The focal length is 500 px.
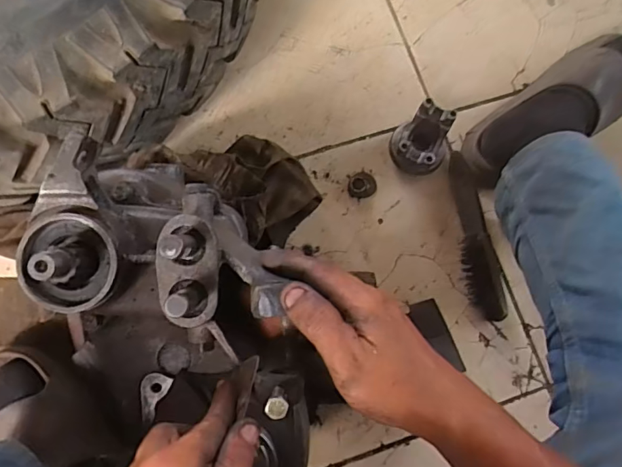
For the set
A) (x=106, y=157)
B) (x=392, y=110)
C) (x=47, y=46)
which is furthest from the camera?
(x=392, y=110)

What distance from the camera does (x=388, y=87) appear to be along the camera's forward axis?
750 mm

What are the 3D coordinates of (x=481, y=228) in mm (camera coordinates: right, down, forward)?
(229, -7, 680)

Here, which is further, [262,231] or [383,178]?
[383,178]

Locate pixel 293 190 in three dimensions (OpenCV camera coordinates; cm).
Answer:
(-2.2, -5.5, 64.3)

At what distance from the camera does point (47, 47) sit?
1.680 feet

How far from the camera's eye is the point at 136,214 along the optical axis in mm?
410

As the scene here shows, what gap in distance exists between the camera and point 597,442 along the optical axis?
0.362 meters

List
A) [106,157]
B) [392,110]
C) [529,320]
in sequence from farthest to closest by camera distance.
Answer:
1. [392,110]
2. [529,320]
3. [106,157]

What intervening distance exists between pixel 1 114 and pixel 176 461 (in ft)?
1.374

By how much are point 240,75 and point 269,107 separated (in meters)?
0.070

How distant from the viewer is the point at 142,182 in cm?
48.0

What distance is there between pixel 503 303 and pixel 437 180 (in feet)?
0.621

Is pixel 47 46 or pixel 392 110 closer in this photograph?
pixel 47 46

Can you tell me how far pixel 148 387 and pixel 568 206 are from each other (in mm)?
455

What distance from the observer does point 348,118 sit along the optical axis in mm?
733

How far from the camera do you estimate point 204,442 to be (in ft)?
0.968

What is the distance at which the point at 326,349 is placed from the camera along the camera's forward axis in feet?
0.983

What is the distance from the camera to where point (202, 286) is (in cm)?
36.1

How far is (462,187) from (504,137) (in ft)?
0.286

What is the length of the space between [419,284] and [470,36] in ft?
1.328

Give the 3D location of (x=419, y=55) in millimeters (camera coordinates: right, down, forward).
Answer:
(166, -272, 768)

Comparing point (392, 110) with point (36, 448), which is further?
point (392, 110)
